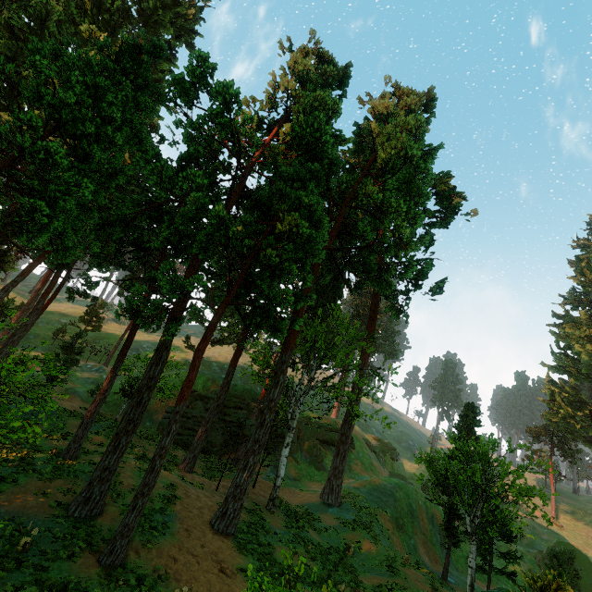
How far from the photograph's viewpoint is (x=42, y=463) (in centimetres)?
1600

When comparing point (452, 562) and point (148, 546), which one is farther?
point (452, 562)

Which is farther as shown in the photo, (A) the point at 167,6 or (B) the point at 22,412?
(A) the point at 167,6

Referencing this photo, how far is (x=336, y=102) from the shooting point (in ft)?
65.8

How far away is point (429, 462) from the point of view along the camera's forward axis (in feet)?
64.4

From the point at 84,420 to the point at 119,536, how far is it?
919cm

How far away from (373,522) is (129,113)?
37.0 m

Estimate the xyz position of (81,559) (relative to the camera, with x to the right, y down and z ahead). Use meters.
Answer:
(-7.82, 9.61, 10.81)

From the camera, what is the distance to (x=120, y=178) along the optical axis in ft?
47.3

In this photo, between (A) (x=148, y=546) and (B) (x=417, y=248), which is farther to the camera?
(B) (x=417, y=248)

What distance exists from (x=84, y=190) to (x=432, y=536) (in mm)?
45108

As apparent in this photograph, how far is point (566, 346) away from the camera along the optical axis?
2534 inches

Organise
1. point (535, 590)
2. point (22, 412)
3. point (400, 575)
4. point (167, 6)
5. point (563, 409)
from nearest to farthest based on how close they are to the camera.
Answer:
point (535, 590)
point (22, 412)
point (400, 575)
point (167, 6)
point (563, 409)

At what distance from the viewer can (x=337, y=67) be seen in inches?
993

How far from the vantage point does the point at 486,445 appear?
20.8 m

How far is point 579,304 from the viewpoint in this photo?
61812 millimetres

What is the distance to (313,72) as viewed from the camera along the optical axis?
22.8 meters

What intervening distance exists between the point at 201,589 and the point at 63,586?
16.1 ft

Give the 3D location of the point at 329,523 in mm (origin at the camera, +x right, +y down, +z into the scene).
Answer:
(2901, 19515, 25438)

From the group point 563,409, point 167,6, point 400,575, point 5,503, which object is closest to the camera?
point 5,503

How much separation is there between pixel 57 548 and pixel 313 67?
1177 inches

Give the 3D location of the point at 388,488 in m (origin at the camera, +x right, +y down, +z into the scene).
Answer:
(10.68, 22.15, 34.00)

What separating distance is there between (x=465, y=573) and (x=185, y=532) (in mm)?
34312
